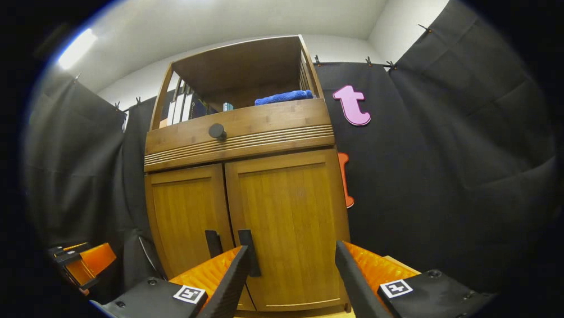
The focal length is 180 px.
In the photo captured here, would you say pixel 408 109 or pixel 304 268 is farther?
pixel 408 109

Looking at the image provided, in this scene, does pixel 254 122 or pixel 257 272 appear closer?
pixel 257 272

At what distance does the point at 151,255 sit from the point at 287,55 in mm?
1517

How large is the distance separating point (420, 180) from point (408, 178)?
3.56 inches

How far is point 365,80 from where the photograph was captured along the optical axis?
3.354 ft

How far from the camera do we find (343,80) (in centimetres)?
102.6

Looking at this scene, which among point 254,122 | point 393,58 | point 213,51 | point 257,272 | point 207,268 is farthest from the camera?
point 393,58

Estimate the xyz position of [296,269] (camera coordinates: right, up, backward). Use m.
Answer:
(0.036, -0.326, -0.387)

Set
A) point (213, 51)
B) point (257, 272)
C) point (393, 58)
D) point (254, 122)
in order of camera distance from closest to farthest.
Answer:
1. point (257, 272)
2. point (254, 122)
3. point (213, 51)
4. point (393, 58)

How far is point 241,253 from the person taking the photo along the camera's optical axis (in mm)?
128

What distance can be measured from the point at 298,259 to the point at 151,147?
58.5 cm

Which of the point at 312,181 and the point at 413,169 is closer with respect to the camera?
the point at 312,181

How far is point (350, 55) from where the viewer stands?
1623mm

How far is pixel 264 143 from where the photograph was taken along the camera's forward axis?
0.465 meters

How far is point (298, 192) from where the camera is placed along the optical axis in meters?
0.433

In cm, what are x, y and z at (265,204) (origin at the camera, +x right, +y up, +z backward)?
(-4.2, -12.8, -43.3)

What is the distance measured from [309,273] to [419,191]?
2.804 feet

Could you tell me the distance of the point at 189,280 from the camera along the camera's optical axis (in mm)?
76

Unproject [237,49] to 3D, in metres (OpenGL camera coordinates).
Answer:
(-0.207, 0.575, -0.668)

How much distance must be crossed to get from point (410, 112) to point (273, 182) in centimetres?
105.4

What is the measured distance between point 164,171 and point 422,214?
1.260 metres

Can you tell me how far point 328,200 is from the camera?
41.9cm

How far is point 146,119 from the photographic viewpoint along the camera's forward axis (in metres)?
0.921
